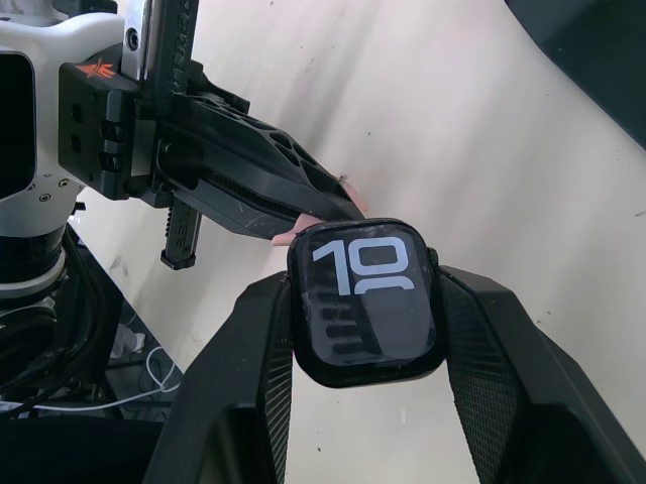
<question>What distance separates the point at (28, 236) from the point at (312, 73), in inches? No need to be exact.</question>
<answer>Around 8 in</answer>
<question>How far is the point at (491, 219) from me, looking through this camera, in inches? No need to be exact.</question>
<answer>Around 7 in</answer>
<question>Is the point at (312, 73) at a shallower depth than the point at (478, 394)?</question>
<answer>No</answer>
